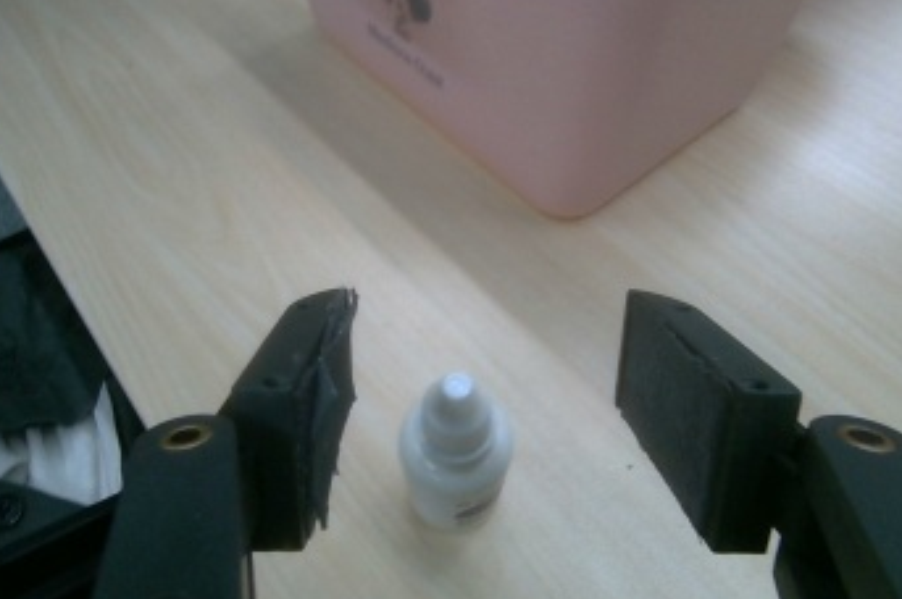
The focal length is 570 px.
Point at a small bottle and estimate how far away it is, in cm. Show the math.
Position in the image: (456, 437)
Opposite edges: (401, 451), (511, 451)
Size in the image = 511 - 401 = 110 px
Physical size ≈ 2.7 cm
Depth = focal length * physical size / size in the image = 570 * 2.7 / 110 = 14.0 cm
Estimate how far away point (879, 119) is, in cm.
28.7
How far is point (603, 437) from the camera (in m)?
0.202
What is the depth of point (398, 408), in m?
0.210
